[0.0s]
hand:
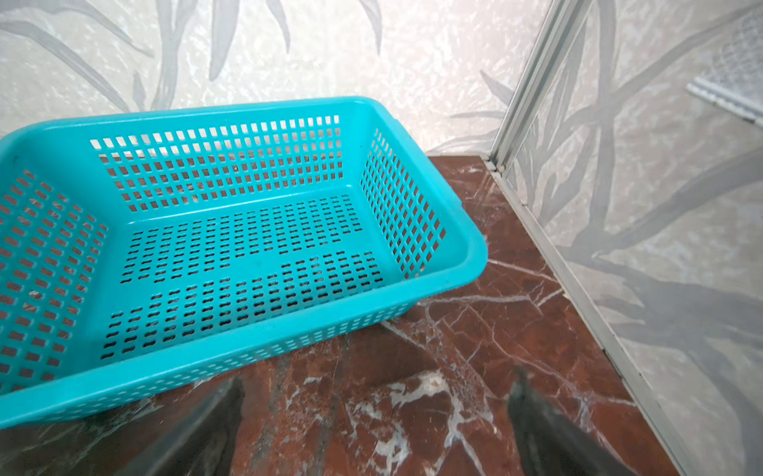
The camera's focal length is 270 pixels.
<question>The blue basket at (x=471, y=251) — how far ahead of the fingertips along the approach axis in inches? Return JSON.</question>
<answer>{"value_in": 4.0}</answer>
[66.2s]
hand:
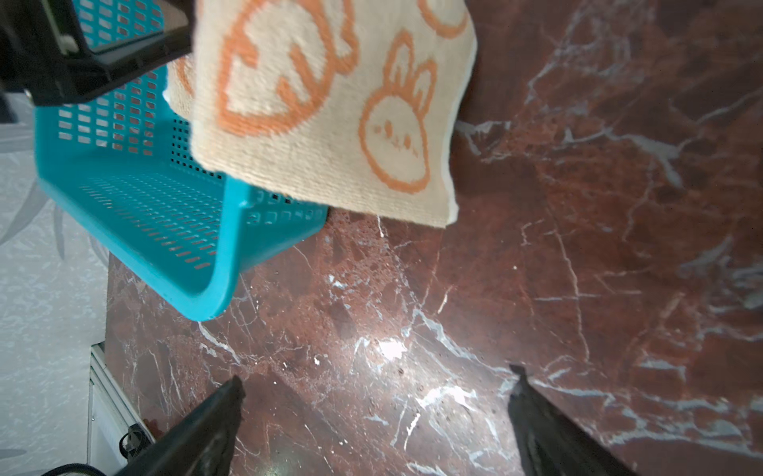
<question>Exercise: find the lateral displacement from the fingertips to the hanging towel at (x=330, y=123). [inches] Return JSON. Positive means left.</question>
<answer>{"left_in": 0.5}</answer>
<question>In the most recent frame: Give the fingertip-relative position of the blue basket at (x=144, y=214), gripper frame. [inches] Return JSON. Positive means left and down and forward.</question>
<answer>{"left_in": 6.6, "down_in": -0.5, "forward_in": 5.0}</answer>
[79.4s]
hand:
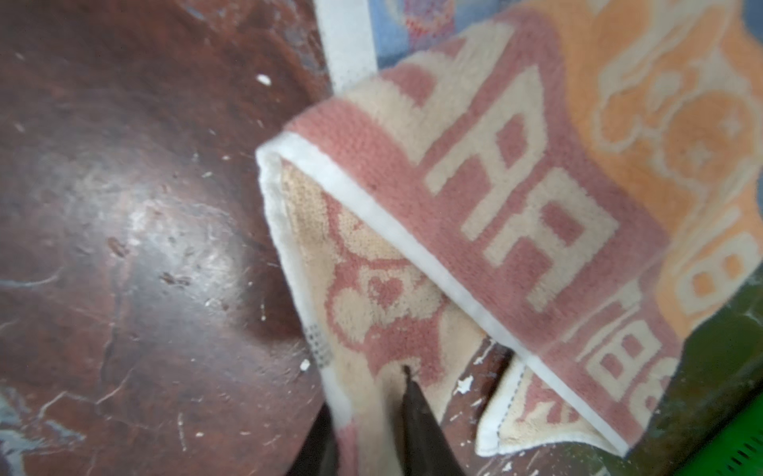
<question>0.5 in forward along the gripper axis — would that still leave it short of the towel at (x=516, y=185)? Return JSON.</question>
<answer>{"value": true}</answer>
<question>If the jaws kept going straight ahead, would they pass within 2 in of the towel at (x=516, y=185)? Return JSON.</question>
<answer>{"value": false}</answer>
